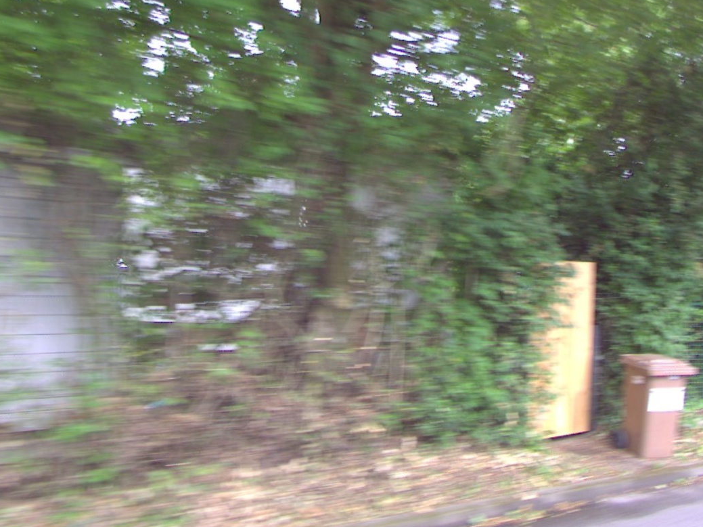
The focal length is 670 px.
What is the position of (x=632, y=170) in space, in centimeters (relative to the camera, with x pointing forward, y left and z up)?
(731, -294, 93)

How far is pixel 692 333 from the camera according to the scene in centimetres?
864

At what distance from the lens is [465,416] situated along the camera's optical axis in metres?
5.80

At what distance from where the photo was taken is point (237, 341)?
4.65 metres

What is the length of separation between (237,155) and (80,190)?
1.46m

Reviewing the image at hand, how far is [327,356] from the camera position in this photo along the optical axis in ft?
17.4

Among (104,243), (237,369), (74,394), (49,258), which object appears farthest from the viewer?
(237,369)

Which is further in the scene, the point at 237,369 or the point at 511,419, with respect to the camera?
the point at 511,419

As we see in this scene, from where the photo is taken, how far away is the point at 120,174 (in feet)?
13.0

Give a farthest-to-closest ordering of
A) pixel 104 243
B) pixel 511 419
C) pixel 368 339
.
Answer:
pixel 511 419
pixel 368 339
pixel 104 243

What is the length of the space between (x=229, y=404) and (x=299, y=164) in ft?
6.12

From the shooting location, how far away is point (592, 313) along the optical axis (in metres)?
7.38

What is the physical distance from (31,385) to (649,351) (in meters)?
5.73

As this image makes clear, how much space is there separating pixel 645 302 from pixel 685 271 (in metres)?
0.48

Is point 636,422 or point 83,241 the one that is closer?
point 83,241

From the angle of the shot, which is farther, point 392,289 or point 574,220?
point 574,220

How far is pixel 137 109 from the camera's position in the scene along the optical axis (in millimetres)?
3714

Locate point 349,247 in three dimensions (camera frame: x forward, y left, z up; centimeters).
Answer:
(589, 3, 13)

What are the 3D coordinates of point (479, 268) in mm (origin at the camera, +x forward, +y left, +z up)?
(6626, -1236, -49)

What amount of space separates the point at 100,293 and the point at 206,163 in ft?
3.63

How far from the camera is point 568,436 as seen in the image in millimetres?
6995

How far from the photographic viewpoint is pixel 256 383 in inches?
211

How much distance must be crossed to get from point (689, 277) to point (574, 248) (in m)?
1.18
